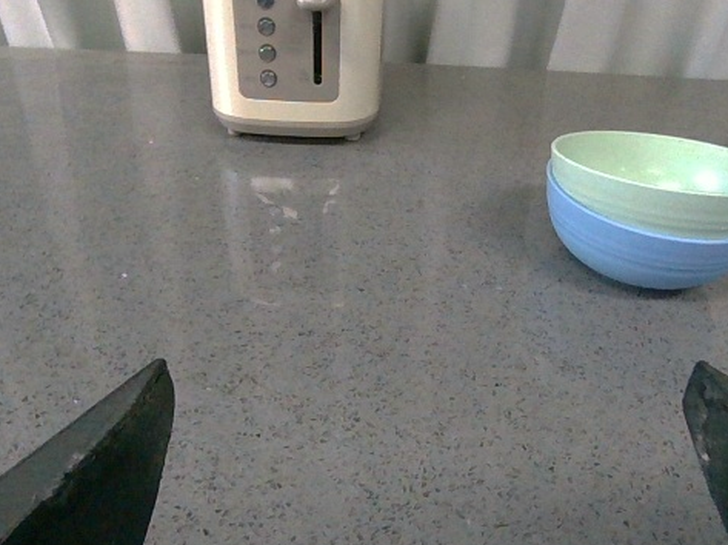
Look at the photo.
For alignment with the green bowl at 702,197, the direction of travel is right.
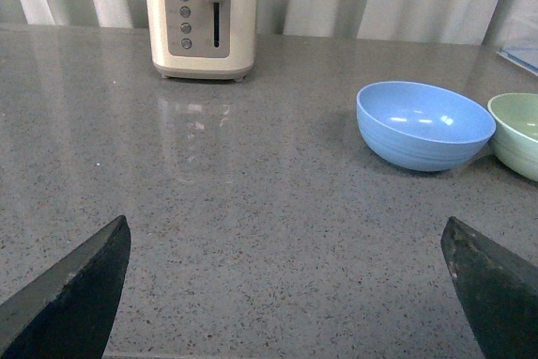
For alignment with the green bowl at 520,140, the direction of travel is right.
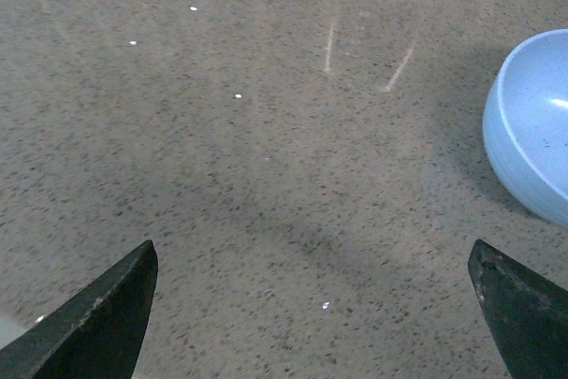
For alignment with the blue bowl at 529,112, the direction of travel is right.
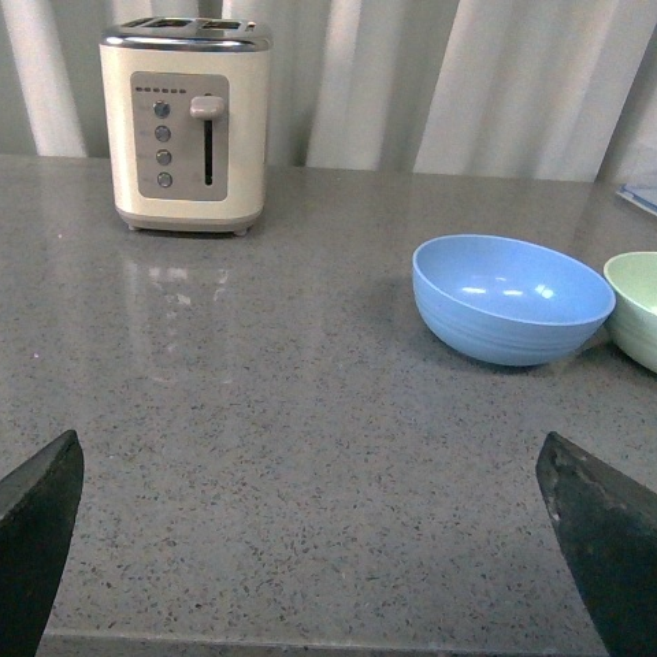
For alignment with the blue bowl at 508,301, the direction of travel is right.
